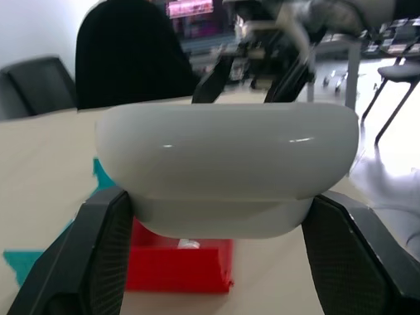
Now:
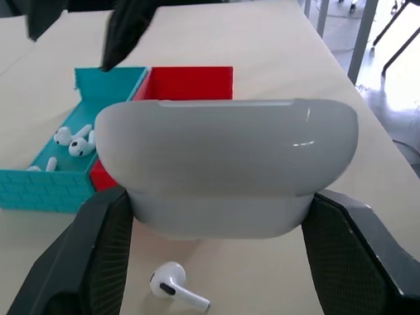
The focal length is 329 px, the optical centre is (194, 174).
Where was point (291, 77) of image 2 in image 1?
hidden
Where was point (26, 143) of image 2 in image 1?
[45, 226]
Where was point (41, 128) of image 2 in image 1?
[60, 211]
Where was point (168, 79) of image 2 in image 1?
hidden
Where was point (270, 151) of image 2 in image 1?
moved
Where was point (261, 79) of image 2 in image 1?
hidden
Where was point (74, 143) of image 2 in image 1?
hidden
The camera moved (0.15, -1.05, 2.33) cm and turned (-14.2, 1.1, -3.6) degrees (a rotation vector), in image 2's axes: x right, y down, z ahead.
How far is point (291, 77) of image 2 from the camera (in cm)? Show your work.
In image 1: hidden, so can't triangulate
Depth by eye ≈ 41.0 cm
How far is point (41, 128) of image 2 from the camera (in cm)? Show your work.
In image 1: (60, 211)
Lens distortion: small
Without the rotation = (60, 211) rotated by (14.2, -1.1, 3.6) degrees = (52, 120)
Parallax in x = 52 - 41 = 11 px
Pixels from centre = 52 - 194 = -142 px
Depth = (focal length · move right - pixels from centre · move ahead) / parallax = (329 · 0.15 - (-142) · 2.33) / 11 = (49.35 - (-330.86)) / 11 = 380.21 / 11 = 34.6 cm
